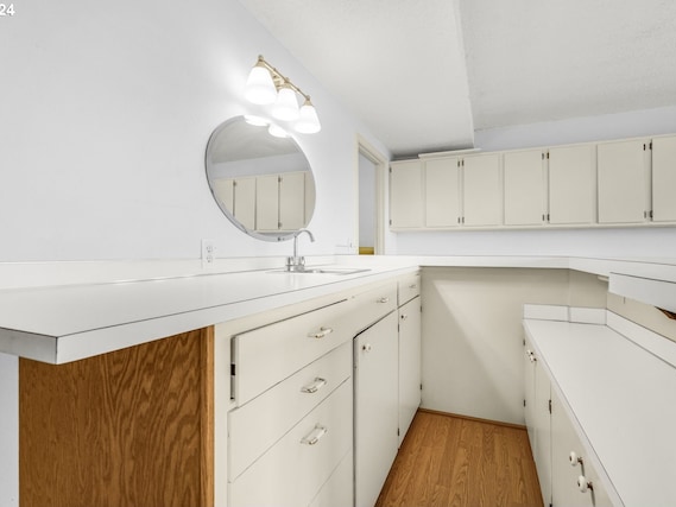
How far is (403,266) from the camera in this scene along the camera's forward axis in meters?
1.92

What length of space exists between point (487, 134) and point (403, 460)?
3.40 meters

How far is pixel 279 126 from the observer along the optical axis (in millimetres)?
1816

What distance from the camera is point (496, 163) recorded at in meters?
3.42

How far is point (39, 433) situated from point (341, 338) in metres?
0.77

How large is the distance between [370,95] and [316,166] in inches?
29.2

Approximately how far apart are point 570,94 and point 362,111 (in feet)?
6.08

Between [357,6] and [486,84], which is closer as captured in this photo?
[357,6]

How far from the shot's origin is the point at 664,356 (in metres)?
1.22

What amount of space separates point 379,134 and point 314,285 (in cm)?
278

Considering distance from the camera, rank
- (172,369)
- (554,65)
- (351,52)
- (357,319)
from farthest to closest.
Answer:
(554,65), (351,52), (357,319), (172,369)

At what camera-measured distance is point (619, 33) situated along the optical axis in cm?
211

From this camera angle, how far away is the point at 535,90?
290cm

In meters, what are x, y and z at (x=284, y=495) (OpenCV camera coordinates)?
(-0.13, 0.58, 0.81)

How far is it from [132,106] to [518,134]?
12.4 ft

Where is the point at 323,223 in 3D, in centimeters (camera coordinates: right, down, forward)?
(-9, -20, 229)

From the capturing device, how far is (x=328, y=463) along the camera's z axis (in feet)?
3.38

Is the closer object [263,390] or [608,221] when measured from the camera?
[263,390]

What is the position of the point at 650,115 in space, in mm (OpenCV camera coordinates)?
(2969, -1308, 3207)

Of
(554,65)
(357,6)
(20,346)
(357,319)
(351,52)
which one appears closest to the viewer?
(20,346)

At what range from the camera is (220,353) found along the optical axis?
628 millimetres

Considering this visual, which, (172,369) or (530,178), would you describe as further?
(530,178)

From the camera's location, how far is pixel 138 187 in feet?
3.59
